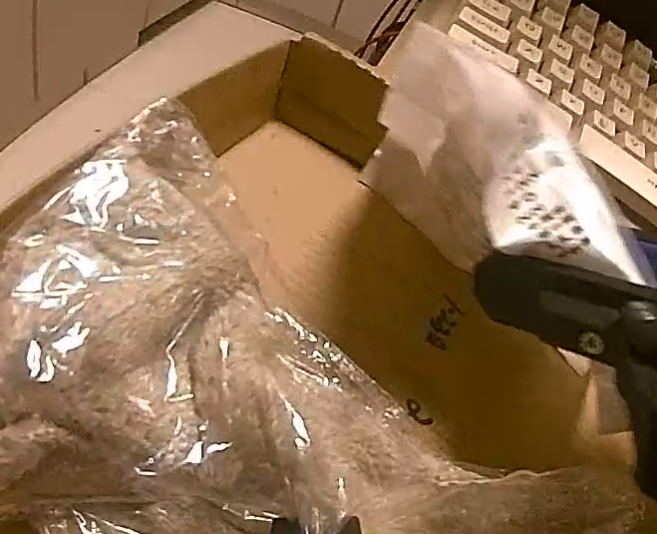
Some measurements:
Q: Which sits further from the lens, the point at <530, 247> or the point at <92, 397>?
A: The point at <530, 247>
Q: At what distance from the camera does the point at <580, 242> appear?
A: About 13.3cm
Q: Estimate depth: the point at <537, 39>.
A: About 29.1cm
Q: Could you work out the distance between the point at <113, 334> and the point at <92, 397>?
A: About 1.3cm
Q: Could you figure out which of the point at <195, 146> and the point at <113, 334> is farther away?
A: The point at <195, 146>
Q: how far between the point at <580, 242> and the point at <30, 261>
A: About 11.9cm
